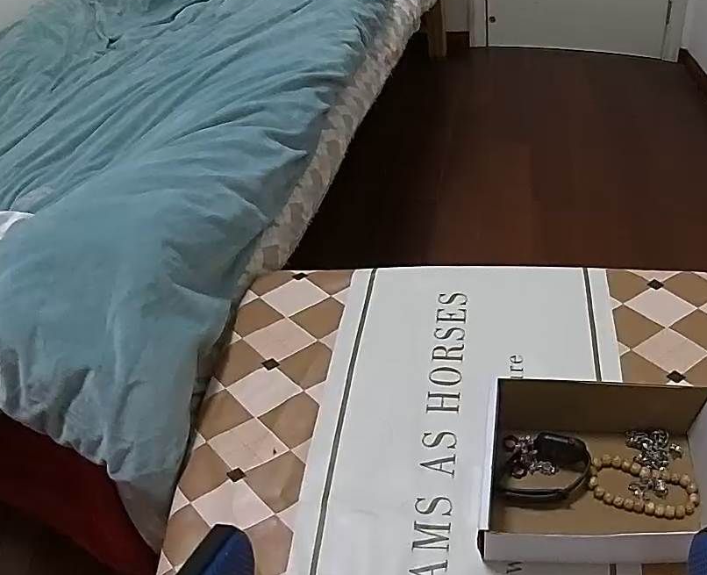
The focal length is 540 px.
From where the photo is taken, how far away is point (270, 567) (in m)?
0.37

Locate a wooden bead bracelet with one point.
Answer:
[643,483]

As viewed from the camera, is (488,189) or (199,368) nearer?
(199,368)

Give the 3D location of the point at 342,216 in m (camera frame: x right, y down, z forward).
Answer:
(-0.032, -0.187, 1.414)

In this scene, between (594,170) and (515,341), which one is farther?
(594,170)

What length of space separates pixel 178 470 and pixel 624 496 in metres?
0.38

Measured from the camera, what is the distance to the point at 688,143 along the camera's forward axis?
4.825ft

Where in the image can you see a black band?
(546,473)

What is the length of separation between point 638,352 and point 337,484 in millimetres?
295

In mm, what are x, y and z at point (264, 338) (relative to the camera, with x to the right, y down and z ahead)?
(-91, 49, 540)

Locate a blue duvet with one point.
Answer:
(95,197)

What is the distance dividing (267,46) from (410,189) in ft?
2.34

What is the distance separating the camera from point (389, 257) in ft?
4.18

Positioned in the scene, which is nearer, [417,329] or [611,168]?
[417,329]

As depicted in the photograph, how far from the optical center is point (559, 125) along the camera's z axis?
1.61 meters

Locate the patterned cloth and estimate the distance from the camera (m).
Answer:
(374, 566), 0.356 m

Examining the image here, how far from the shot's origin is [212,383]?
511 millimetres

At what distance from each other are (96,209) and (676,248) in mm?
1225

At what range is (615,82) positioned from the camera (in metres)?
1.82

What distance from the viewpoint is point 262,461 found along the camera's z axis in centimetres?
43.9

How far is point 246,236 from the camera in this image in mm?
593
